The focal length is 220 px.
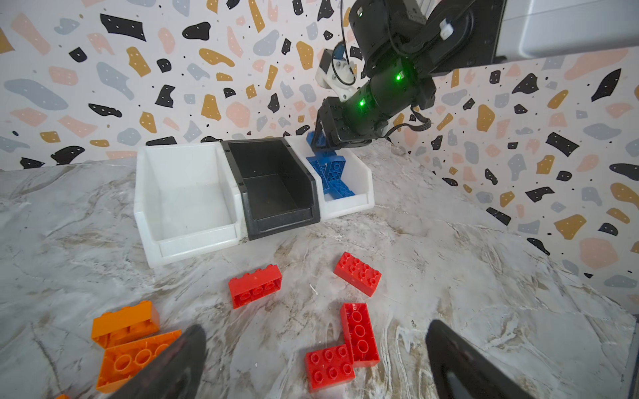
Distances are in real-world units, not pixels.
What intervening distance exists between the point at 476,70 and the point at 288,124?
1.629ft

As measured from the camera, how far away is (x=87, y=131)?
40.7 centimetres

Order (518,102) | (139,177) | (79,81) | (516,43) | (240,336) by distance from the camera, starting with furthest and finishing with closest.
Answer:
(518,102) > (79,81) > (139,177) > (240,336) > (516,43)

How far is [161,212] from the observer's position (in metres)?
0.36

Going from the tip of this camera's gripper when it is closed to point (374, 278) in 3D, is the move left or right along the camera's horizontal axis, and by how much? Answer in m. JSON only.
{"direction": "right", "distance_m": 0.085}

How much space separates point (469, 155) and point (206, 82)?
0.68 metres

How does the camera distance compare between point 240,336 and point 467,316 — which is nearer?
point 240,336

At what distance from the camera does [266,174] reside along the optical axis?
47.6cm

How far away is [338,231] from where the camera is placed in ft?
1.34

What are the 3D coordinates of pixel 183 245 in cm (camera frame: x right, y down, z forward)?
(-17.0, 4.2, 28.7)

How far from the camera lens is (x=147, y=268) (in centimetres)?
29.7

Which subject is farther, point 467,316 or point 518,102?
point 518,102

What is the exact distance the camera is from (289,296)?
0.31 meters

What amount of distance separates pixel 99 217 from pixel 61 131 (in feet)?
0.62

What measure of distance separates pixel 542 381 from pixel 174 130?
0.73 m

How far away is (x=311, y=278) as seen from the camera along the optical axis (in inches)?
13.06

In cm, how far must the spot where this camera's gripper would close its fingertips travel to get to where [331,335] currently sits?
21.1

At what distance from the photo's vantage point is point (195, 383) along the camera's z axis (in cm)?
8.6

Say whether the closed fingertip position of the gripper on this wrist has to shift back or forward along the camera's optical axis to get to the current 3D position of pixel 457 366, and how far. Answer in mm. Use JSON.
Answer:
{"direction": "back", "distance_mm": 21}

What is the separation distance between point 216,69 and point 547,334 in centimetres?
72.5

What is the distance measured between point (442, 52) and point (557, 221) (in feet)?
1.80

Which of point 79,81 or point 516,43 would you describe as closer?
point 516,43

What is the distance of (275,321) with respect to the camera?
28.1cm

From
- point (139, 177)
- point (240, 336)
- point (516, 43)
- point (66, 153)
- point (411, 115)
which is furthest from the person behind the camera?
point (411, 115)

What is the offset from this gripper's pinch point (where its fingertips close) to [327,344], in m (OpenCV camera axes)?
(0.016, 0.102, 0.179)

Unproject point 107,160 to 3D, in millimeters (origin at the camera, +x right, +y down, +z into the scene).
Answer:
(-396, -89, 425)

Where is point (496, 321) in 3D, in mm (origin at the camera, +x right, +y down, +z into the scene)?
(275, 157, 339)
